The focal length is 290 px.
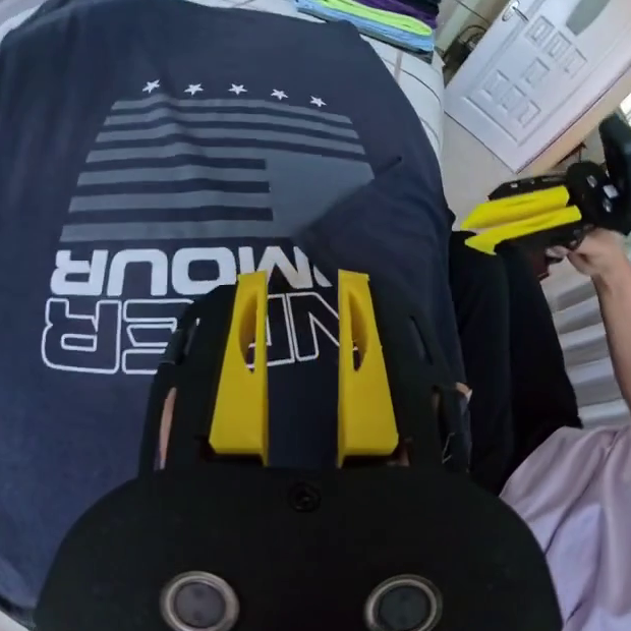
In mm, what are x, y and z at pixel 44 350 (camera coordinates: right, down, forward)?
(-191, 32, 146)

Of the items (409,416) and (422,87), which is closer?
(409,416)

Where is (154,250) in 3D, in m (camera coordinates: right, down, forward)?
(-0.125, -0.048, 0.195)

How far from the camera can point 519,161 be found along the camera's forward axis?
2.003 m

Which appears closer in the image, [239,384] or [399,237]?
[239,384]

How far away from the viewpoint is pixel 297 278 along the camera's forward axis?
0.764 ft

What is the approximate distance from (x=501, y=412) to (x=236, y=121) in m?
0.495

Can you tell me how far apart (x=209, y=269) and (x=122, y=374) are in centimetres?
10.0

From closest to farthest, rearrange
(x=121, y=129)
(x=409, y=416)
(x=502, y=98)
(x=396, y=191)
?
(x=409, y=416) → (x=121, y=129) → (x=396, y=191) → (x=502, y=98)

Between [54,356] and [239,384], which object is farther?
[54,356]

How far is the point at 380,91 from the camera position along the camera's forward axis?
398 mm

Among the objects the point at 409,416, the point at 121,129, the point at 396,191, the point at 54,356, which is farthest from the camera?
the point at 396,191

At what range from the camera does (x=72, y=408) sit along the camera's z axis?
0.145m

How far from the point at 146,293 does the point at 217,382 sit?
0.148m

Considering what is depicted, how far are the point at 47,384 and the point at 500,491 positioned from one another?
481mm

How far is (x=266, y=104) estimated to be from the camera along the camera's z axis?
0.288 metres

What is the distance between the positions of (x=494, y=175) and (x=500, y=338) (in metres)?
2.319

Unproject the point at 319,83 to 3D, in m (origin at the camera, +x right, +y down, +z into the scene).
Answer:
(0.012, -0.348, 0.343)

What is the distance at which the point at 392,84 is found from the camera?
42.5 centimetres

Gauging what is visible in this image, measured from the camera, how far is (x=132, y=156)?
209 mm

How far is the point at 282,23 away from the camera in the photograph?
395 millimetres

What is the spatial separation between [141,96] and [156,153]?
11.4cm

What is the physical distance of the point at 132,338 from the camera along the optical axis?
0.173 m
